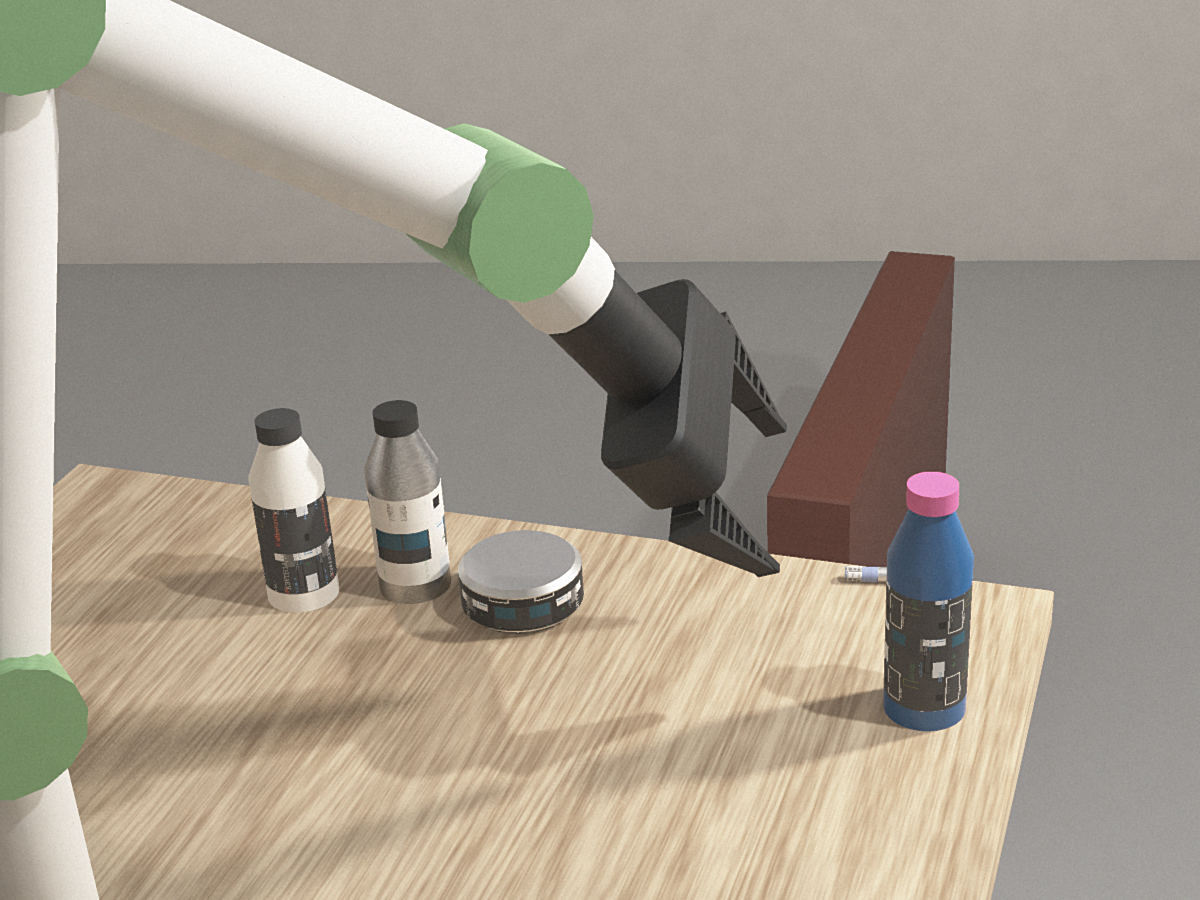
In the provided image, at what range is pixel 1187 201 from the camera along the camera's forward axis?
396.0 centimetres

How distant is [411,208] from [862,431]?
5.087 feet

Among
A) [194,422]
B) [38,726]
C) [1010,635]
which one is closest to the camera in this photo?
[38,726]

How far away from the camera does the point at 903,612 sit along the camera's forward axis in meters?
1.104

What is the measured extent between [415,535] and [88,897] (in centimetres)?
39.8

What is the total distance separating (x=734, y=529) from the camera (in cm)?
103.8

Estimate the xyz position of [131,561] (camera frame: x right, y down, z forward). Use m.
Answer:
(-0.343, 0.082, 1.362)

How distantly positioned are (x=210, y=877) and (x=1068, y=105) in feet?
10.581

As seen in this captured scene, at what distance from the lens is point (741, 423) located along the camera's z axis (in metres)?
3.475

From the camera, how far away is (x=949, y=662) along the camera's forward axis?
1.115 metres

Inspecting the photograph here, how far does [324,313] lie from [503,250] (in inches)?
125.46

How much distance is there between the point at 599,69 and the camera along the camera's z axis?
396.7 cm

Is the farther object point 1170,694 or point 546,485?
point 546,485

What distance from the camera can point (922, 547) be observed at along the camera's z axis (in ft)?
3.555

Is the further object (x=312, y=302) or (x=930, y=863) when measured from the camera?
(x=312, y=302)

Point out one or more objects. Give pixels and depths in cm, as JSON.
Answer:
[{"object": "can", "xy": [521, 581], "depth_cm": 124.6}]

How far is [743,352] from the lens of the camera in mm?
1103

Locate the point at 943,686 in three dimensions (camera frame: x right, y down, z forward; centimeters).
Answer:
(20.7, 14.3, 112.3)
